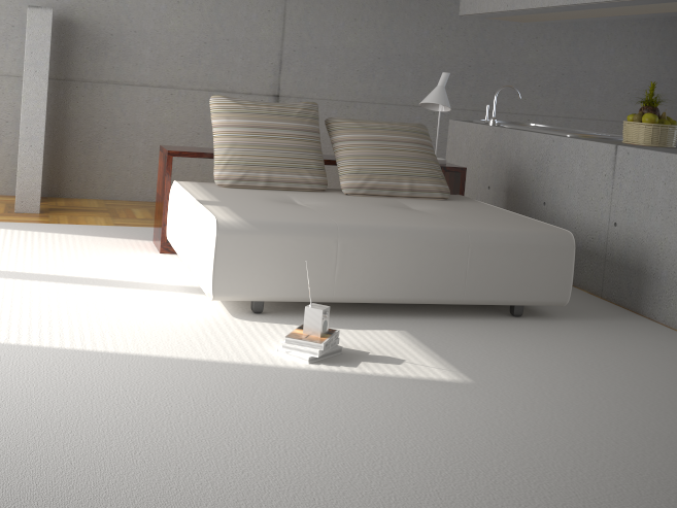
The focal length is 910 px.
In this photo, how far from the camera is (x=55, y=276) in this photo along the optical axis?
17.5 ft

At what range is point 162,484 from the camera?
2.90 meters

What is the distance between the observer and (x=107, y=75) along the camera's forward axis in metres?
8.18

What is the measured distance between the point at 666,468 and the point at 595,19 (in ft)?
16.1

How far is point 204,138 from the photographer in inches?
338

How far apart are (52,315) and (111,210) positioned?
3399 mm

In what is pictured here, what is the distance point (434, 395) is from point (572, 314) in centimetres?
198

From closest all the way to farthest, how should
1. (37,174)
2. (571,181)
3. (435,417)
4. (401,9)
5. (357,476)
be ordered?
(357,476)
(435,417)
(571,181)
(37,174)
(401,9)

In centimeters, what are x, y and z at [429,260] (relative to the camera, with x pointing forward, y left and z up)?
(514, -50, -3)

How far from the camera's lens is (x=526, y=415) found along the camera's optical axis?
12.7 feet

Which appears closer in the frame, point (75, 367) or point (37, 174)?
point (75, 367)

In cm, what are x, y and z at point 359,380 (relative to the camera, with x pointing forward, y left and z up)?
(407, -8, -54)

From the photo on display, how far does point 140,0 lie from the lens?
812 centimetres

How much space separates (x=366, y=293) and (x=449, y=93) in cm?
473

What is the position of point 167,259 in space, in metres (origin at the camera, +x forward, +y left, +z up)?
(6.11, 1.15, -0.04)

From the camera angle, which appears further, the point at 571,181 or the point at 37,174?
the point at 37,174

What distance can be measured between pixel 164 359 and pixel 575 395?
1809 mm

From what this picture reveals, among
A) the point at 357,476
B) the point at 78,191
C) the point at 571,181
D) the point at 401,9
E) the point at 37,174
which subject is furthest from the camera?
the point at 401,9

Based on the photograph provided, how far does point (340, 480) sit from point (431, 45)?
6741 mm

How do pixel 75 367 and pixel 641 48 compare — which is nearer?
pixel 75 367

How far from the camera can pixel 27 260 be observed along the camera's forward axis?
5.68 metres

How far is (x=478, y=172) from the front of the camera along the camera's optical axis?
309 inches

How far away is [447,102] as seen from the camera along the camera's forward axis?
22.5ft
